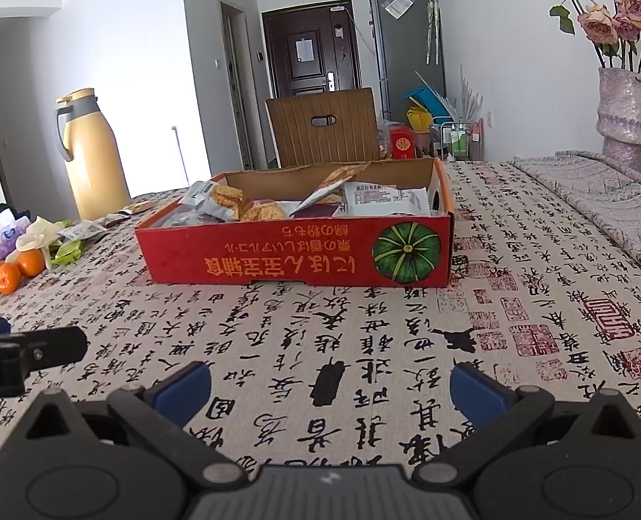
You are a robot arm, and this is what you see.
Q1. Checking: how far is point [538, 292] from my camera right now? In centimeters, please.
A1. 28.3 centimeters

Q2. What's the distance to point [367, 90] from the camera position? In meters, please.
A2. 1.245 meters

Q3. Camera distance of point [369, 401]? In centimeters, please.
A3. 21.1 centimeters

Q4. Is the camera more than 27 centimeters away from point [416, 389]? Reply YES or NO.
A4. NO

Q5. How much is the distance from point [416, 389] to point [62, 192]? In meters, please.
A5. 3.966 meters

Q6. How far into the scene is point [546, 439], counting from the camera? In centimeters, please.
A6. 6.9 centimeters

